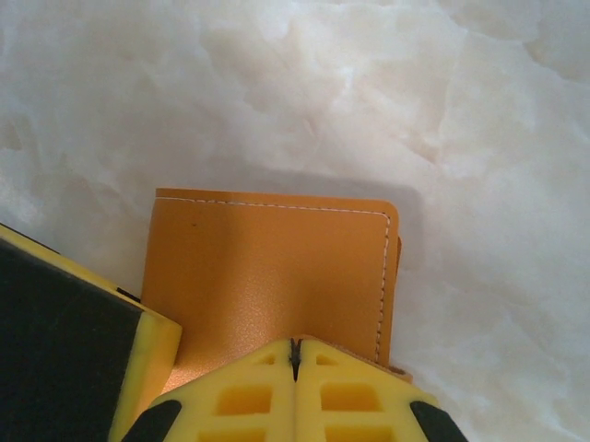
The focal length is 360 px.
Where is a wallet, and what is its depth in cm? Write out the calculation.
Pixel: (253, 271)
Edge pixels: (142, 287), (393, 301)
Apparent size = sqrt((393 - 142)**2 + (301 - 287)**2) = 251 px
Physical size ~ 7.4 cm
Depth = focal length * physical size / apparent size = 360 * 7.4 / 251 = 10.6 cm
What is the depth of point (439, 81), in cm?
11.3
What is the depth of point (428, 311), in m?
0.11
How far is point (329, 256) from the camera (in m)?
0.10
